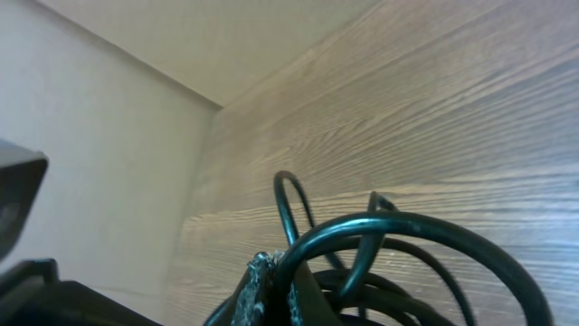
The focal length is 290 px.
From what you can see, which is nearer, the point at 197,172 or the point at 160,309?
the point at 160,309

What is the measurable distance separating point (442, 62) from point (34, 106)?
3.003ft

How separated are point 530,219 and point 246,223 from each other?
18.80 inches

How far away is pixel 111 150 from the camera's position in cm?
82.9

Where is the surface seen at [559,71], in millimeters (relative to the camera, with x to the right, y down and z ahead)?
(264, -88, 283)

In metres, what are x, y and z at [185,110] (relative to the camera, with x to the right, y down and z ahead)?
(-0.343, -0.171, 0.993)

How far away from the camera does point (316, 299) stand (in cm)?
6.5

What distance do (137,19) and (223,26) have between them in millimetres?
222

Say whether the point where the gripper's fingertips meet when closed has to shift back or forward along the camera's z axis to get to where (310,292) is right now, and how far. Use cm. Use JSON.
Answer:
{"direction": "back", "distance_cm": 2.7}

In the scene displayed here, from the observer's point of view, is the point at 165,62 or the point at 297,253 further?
the point at 165,62

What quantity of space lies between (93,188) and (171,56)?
414 mm

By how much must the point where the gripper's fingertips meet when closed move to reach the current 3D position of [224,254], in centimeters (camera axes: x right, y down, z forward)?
(-13.6, 16.9, 54.6)

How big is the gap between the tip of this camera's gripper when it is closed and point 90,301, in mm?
82

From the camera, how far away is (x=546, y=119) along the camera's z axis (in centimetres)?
27.6

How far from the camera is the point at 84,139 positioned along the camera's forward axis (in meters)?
0.791

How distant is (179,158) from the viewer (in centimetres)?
94.9

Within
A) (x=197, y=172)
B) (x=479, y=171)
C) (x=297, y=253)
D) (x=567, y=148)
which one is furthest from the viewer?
(x=197, y=172)

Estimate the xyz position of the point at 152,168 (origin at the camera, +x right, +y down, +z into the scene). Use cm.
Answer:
(-40.8, 2.3, 88.8)

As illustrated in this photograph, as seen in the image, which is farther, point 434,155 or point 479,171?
point 434,155

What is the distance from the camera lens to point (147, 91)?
0.923 m

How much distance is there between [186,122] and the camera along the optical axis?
3.243 feet

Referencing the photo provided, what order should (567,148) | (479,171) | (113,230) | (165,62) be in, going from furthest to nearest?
(165,62) > (113,230) > (479,171) > (567,148)

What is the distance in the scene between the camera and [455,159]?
1.079 feet

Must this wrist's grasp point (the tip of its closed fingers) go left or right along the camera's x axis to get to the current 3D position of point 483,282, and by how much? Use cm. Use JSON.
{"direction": "right", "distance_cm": 18.2}

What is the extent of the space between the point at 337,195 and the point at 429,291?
0.182 m

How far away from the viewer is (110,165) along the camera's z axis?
81.9 cm

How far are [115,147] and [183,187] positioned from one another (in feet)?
0.743
